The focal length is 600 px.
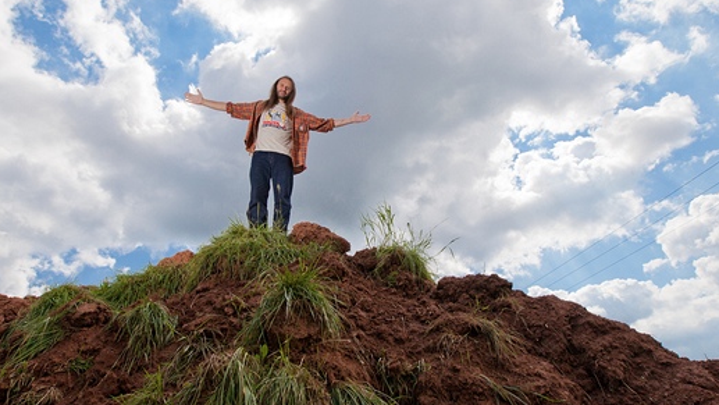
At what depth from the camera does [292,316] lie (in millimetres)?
4260

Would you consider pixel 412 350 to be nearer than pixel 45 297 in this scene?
Yes

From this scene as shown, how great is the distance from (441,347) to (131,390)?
7.44 ft

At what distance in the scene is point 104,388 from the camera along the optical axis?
427 cm

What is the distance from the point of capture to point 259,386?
3563mm

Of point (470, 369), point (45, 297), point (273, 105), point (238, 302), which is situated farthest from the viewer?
point (273, 105)

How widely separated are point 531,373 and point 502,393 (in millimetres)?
402

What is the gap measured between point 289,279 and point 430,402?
132 centimetres

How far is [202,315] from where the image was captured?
4873 millimetres

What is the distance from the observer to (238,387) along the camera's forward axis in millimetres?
3530

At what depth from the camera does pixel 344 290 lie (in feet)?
16.8

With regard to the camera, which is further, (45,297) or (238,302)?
(45,297)

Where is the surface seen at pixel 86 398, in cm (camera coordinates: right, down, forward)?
(-193, 139, 420)

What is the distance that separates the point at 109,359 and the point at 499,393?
2955mm

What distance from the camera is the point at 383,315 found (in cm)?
498

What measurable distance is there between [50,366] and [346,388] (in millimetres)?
2475

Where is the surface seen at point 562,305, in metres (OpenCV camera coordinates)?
(1.86, 0.94, 5.54)

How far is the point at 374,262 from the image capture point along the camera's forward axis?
5.99m

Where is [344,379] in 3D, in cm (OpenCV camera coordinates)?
(-10, 115, 391)

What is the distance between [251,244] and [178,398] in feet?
8.21

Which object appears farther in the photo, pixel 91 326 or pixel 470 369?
pixel 91 326

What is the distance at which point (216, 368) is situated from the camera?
143 inches

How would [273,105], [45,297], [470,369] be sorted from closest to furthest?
[470,369] < [45,297] < [273,105]
